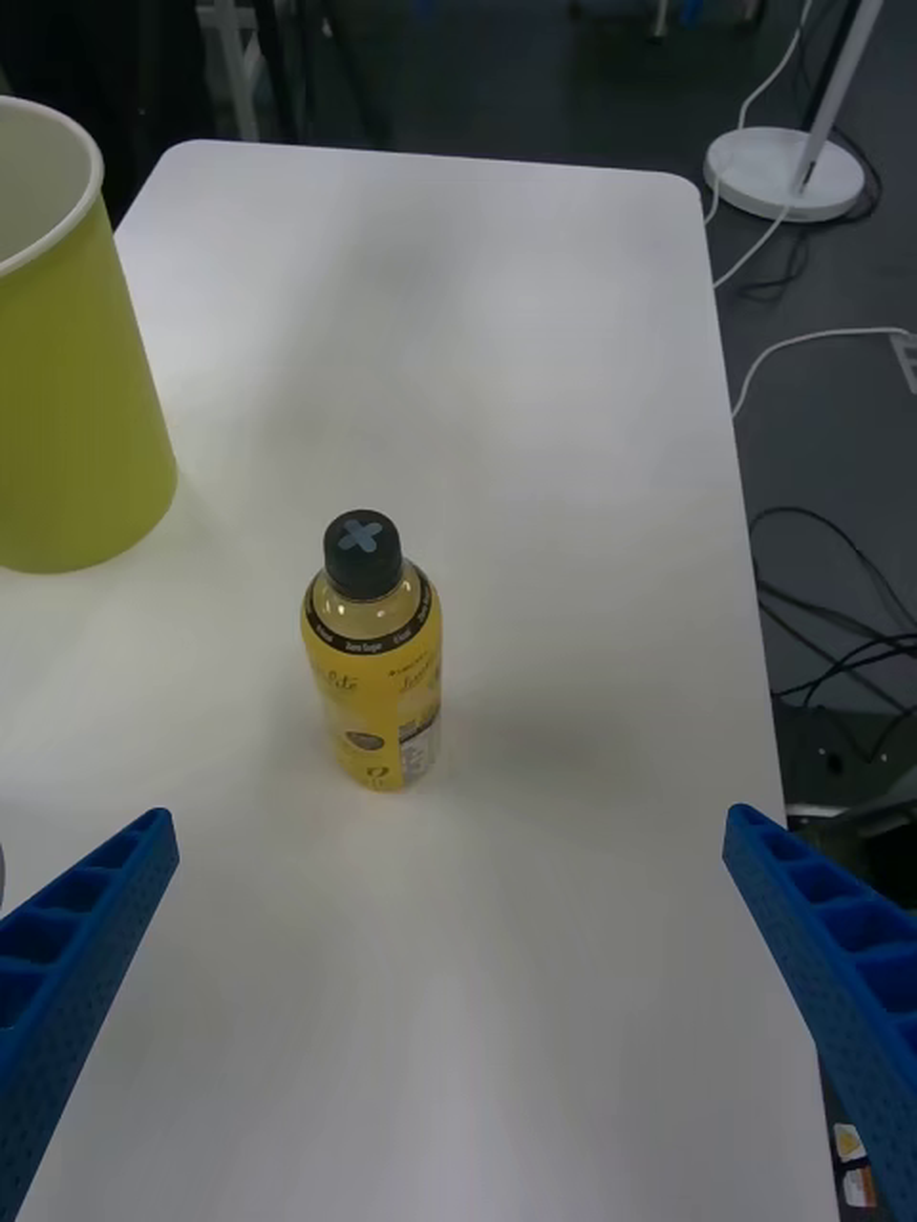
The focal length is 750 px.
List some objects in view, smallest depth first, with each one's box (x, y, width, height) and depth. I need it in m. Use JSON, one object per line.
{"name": "yellow bottle", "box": [300, 510, 141, 280], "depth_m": 0.310}
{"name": "black cable", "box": [810, 705, 63, 59], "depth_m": 1.035}
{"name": "black cable", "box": [772, 642, 141, 66], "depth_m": 1.309}
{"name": "black cable", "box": [757, 575, 126, 65], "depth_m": 1.436}
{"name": "black cable", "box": [749, 506, 168, 122], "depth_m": 1.483}
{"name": "black cable", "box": [736, 0, 149, 306], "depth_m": 2.090}
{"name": "white round stand base", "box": [705, 128, 160, 95], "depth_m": 2.238}

